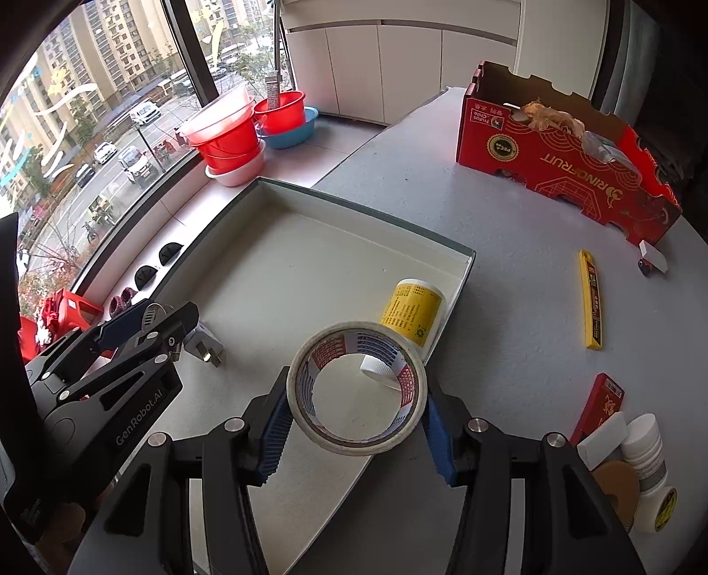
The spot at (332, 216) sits 22.0 cm from the camera.
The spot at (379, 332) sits 10.4 cm from the camera.
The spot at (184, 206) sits 115.5 cm from the camera.
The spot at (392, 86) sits 93.2 cm from the camera.
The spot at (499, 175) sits 25.4 cm from the camera.
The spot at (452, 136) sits 29.7 cm from the camera.
